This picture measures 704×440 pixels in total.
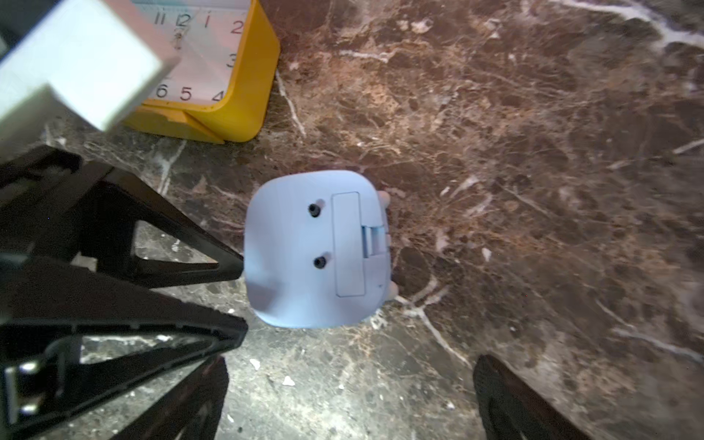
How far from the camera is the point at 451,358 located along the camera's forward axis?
16.6cm

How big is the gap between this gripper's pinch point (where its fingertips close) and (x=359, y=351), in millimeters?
86

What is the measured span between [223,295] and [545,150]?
0.857 feet

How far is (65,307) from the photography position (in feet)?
0.241

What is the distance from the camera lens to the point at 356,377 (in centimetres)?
17.3

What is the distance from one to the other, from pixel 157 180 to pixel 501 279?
287 millimetres

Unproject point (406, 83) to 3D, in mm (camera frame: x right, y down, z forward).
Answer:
(46, -107, 198)

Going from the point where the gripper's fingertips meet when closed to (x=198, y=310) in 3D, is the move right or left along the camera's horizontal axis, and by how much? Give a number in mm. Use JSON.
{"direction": "left", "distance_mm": 67}

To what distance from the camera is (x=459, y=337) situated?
0.167 metres

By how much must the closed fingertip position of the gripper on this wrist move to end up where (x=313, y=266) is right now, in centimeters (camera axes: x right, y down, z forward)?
(-2.2, -2.8, 5.2)

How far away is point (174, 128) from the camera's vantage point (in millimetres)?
199

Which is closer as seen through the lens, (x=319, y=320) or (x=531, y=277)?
(x=319, y=320)

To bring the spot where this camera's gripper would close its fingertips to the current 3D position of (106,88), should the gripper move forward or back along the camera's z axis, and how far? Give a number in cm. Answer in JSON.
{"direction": "back", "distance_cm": 2.8}

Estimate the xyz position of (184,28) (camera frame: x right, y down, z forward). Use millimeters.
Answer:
(-133, -150, 200)

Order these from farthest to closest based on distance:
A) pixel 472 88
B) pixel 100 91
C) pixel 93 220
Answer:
pixel 472 88, pixel 93 220, pixel 100 91

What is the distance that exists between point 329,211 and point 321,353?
98 millimetres

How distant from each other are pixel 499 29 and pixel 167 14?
0.271 metres

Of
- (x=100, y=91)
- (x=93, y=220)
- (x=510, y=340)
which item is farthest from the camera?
(x=510, y=340)

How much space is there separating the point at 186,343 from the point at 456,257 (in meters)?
0.166

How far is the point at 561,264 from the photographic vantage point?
6.48 inches

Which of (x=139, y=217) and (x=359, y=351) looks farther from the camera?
(x=359, y=351)

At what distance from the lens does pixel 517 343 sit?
6.37 inches

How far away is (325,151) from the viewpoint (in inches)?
7.85

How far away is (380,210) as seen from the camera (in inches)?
5.80

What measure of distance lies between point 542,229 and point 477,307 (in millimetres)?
67

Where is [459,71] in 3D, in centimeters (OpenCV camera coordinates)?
(8.7, -11.3, 19.3)

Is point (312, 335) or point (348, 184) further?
point (312, 335)
